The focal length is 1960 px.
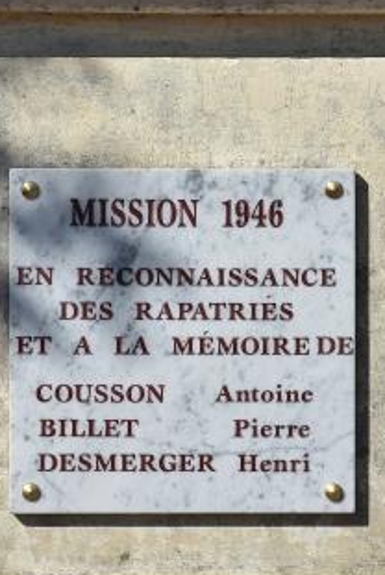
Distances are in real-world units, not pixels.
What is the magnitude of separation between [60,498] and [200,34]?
2.87ft

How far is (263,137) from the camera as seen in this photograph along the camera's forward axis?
11.6ft

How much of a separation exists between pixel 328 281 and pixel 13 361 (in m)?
0.58

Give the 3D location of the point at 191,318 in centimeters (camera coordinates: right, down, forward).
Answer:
(0, 6, 353)

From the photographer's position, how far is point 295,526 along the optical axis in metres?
3.55

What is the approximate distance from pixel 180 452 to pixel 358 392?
13.4 inches

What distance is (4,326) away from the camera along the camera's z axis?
3.56m

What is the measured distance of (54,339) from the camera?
11.6 feet

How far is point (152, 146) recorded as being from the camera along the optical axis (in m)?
3.54

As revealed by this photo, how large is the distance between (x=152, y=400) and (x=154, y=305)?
170mm

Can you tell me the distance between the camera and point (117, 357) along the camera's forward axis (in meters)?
3.53

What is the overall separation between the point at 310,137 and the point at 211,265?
29cm

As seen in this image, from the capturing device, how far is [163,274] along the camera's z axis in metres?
3.53

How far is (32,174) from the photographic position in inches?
139

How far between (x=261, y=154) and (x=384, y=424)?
538 millimetres

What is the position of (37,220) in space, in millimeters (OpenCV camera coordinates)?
(-278, -120, 3531)

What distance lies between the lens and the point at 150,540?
11.7 feet

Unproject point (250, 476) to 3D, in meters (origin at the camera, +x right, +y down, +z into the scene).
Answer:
(0.10, 0.34, 3.53)
